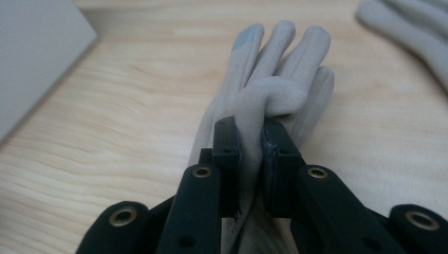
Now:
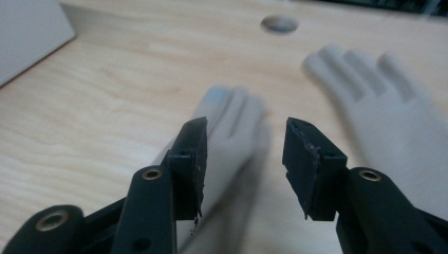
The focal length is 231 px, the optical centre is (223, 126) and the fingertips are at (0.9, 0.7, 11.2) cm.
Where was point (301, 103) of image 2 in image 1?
[363, 62]
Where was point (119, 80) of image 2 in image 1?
[151, 74]
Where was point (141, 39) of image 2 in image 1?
[163, 27]
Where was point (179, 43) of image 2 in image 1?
[204, 23]
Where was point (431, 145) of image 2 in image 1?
out of view
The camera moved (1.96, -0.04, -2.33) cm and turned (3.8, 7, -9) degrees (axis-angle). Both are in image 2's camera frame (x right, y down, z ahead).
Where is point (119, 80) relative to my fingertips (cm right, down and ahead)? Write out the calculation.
Match in image 1: (151, 74)
Lens distortion: small
With the camera's turn undone = (151, 74) rotated by (-3.8, -7, 9) degrees = (128, 75)
Shift in x = 128 − 119 = 9 px, too small to triangulate
Depth ≈ 23.8 cm
Right of the camera = (x − centre x) × depth / focal length = (119 − 223) × 23.8 / 231 = -10.7 cm
Down from the camera = (y − centre y) × depth / focal length = (80 − 126) × 23.8 / 231 = -4.7 cm
Offset = (right, down, depth) − fingertips = (-10.7, -4.7, 23.8) − (0.9, 0.7, 11.2) = (-11.6, -5.4, 12.6) cm
Between the fingers? no
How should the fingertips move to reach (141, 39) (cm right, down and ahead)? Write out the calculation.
Match in image 1: (163, 27)
Lens distortion: small
With the camera's turn undone = (163, 27) rotated by (-3.8, -7, 9) degrees = (149, 31)
Shift in x = 149 − 141 = 8 px, too small to triangulate
Depth ≈ 28.8 cm
Right of the camera ≈ -10.4 cm
Down from the camera ≈ -10.9 cm
Offset = (right, down, depth) − fingertips = (-10.4, -10.9, 28.8) − (0.9, 0.7, 11.2) = (-11.3, -11.6, 17.6) cm
Between the fingers? no
